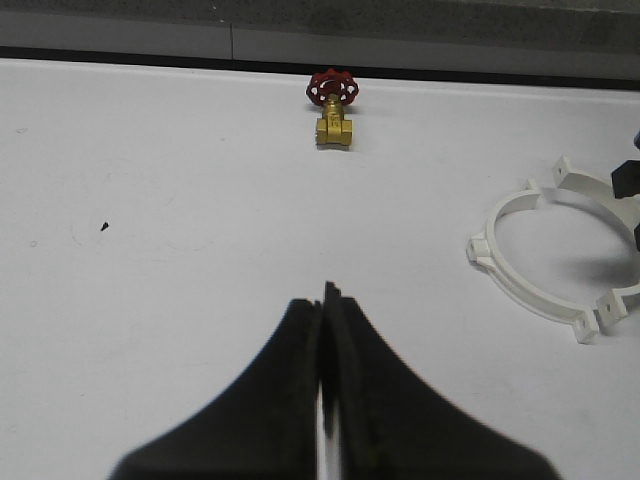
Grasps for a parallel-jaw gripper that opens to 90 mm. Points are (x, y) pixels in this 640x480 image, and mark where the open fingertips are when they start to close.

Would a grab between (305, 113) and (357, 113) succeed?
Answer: Yes

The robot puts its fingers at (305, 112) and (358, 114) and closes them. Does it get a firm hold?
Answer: Yes

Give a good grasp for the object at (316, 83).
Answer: [[311, 112], [352, 114]]

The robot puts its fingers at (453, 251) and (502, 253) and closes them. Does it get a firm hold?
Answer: Yes

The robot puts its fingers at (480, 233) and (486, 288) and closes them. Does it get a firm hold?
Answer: No

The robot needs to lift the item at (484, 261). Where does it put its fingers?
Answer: [[447, 260], [514, 244]]

